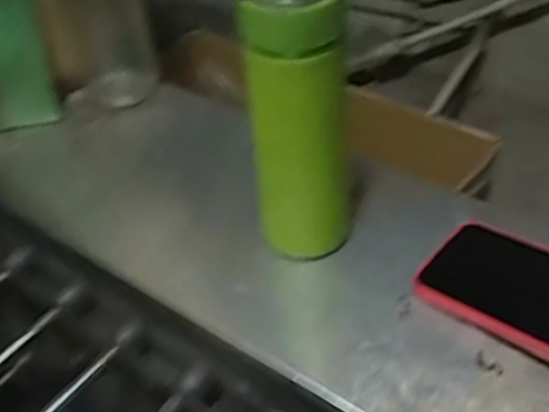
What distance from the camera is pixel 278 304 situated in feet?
1.505

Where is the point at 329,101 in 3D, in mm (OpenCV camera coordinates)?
(33, -63, 409)

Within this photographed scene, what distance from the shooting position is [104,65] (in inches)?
24.66

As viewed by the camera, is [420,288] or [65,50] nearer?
[420,288]

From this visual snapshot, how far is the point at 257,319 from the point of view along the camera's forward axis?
1.479 feet

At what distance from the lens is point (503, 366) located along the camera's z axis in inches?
16.02

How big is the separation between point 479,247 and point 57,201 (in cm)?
35.6

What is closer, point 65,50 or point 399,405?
point 399,405

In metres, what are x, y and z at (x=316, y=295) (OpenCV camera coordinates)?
(0.029, 0.061, 0.458)

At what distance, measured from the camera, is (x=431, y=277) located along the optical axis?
609 millimetres

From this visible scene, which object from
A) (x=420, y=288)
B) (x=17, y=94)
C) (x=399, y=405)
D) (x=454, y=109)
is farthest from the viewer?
(x=454, y=109)

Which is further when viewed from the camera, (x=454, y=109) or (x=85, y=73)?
(x=454, y=109)

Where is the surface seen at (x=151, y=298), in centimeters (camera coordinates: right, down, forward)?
(-8.7, 6.5, 47.7)

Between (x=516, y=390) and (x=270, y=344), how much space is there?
15.0 centimetres

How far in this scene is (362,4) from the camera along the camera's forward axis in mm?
1207

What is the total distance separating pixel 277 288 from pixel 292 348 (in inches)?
2.00

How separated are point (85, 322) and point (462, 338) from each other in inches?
10.80

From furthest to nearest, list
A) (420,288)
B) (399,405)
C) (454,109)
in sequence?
1. (454,109)
2. (420,288)
3. (399,405)

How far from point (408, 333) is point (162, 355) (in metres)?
0.175

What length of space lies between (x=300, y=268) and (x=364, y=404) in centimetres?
11.2

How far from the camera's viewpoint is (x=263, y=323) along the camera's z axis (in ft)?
1.477

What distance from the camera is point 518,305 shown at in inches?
23.08

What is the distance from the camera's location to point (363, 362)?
0.421m
